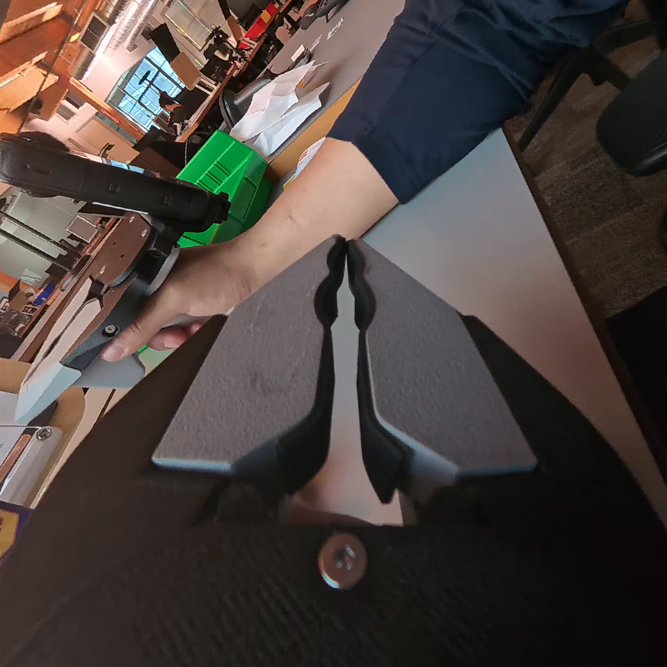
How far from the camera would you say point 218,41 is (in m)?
3.620

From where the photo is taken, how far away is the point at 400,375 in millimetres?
82

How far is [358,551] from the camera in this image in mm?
56

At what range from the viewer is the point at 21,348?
192.7cm

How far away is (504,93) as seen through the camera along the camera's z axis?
0.729ft

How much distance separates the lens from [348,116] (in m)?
0.254

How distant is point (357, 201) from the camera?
26.7cm

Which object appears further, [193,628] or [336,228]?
[336,228]

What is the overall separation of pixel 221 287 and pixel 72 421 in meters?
0.255

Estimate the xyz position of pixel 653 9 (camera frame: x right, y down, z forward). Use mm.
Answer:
(464, -468, 505)

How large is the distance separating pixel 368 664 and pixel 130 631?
2.6cm

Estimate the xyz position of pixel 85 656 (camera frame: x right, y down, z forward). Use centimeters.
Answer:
(-2.6, 3.3, 4.9)

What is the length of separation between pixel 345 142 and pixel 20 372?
0.410 meters

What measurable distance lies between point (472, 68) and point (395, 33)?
57 millimetres

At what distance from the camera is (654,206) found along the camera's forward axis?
2.793 ft

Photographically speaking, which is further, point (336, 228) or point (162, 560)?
point (336, 228)

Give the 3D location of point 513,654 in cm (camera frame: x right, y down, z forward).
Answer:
(1.9, 3.3, 4.7)

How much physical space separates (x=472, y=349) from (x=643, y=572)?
0.043 metres

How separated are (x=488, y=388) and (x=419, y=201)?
215 mm

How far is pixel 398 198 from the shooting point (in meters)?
0.268
